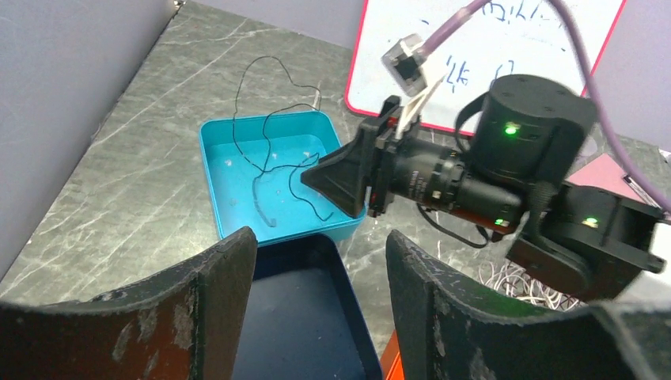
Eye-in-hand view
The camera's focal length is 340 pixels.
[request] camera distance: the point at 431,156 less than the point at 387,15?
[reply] Yes
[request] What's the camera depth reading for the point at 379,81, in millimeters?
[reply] Estimated at 561 mm.
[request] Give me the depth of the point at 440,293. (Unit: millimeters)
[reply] Around 78 mm.
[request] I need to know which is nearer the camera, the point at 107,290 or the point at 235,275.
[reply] Going with the point at 235,275.
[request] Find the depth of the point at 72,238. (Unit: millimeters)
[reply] I'd estimate 387 mm.
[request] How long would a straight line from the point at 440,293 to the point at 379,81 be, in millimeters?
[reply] approx 527 mm
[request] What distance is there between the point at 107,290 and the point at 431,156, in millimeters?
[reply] ~367 mm
